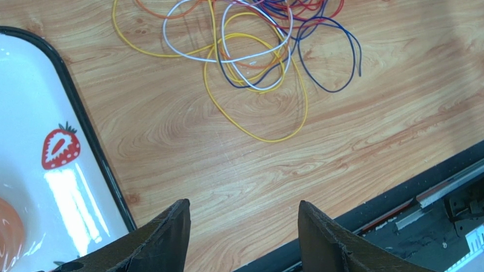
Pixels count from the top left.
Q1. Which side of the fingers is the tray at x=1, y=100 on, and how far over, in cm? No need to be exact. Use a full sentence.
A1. Measured left/right from the fingertips, the tray at x=1, y=100 sits 21 cm left.

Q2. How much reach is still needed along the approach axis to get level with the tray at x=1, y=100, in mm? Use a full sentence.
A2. Along the tool axis, the tray at x=1, y=100 sits beyond the tool tip by 133 mm.

